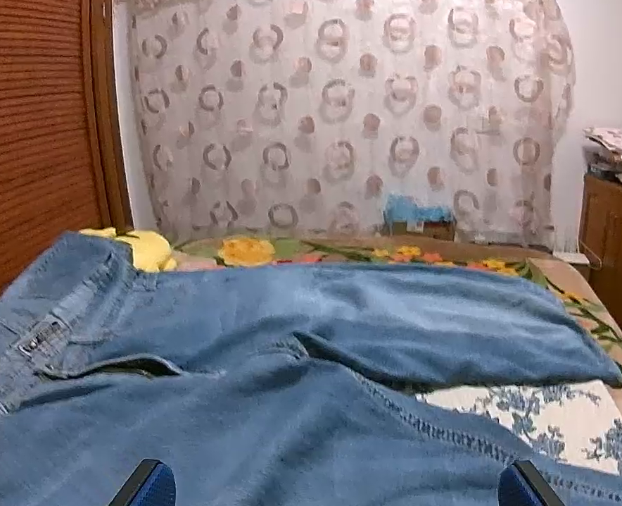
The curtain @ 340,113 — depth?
6.8 ft

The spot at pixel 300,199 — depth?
7.2 ft

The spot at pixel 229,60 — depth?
6.7 ft

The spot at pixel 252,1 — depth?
6.4 ft

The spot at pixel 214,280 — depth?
1.4 ft

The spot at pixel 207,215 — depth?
7.4 ft

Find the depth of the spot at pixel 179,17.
6.6 ft

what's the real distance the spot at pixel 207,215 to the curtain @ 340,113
2.7 ft

